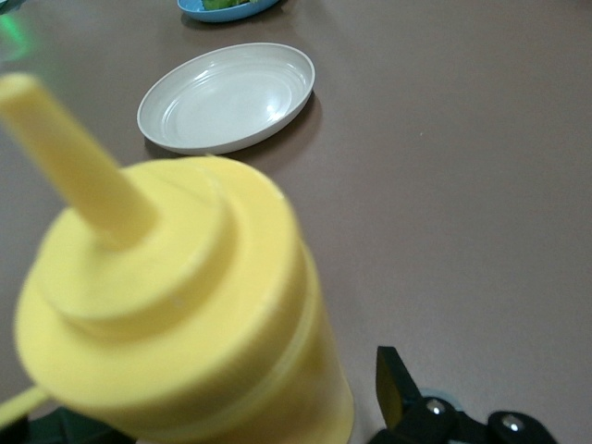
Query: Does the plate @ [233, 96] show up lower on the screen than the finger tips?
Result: No.
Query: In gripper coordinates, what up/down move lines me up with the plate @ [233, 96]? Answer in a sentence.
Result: You'd move 0.176m up.
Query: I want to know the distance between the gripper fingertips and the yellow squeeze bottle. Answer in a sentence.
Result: The yellow squeeze bottle is 0.108m away.
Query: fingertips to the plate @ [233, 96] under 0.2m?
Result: No
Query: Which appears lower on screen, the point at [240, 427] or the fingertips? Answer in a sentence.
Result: The point at [240, 427] is lower in the shot.
